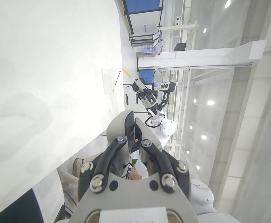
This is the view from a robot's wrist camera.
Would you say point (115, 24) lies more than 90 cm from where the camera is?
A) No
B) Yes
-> A
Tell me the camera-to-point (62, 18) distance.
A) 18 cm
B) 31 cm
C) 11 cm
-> A
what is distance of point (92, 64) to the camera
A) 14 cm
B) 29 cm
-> B
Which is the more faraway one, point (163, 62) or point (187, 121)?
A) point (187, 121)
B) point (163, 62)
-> A
